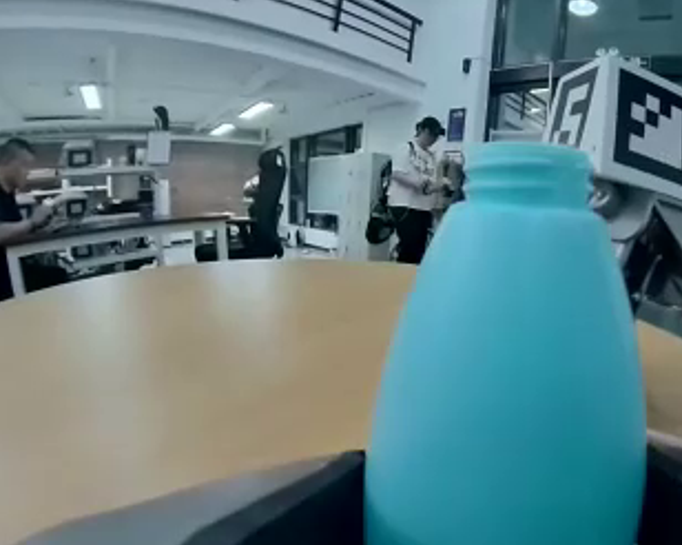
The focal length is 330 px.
The camera depth at the point at (379, 229) is 2756 millimeters.
The distance between the lens and the point at (231, 309) is 443 millimeters.
Depth comparison of the point at (231, 291) and the point at (344, 444): the farther is the point at (231, 291).
Of the point at (649, 375) and the point at (406, 178), the more distant from the viewpoint is the point at (406, 178).
The real-world distance between the point at (231, 309) and the point at (649, 375) is approximately 471 millimeters.
Taking depth into account, the point at (344, 444) and the point at (406, 178) are 2366 millimeters apart.
